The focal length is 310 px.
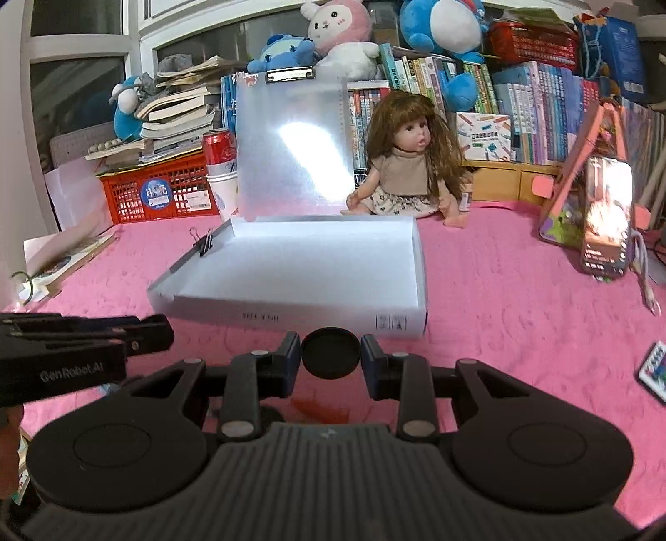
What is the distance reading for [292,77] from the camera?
1.750 feet

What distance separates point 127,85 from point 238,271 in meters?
0.61

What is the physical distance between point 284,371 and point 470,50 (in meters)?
0.75

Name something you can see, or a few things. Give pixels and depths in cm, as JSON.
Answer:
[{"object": "open grey box", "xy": [291, 318], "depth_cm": 28.3}]

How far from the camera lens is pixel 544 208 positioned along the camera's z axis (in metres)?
0.44

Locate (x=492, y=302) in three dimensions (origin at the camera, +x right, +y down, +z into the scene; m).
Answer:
(0.179, 0.041, 0.306)

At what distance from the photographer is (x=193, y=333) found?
0.988 ft

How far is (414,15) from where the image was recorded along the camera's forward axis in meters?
0.47

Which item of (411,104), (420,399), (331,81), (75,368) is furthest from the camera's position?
(331,81)

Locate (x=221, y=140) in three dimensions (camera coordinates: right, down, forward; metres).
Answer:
(-0.202, -0.234, 0.524)

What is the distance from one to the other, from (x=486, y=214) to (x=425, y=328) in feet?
1.18

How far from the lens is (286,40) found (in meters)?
0.57

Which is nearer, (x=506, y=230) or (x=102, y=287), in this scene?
(x=102, y=287)

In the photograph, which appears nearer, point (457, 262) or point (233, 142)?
point (457, 262)

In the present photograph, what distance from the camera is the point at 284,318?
0.934ft

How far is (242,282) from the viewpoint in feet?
1.24

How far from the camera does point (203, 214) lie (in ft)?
2.19

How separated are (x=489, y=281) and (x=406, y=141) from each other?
27.3cm
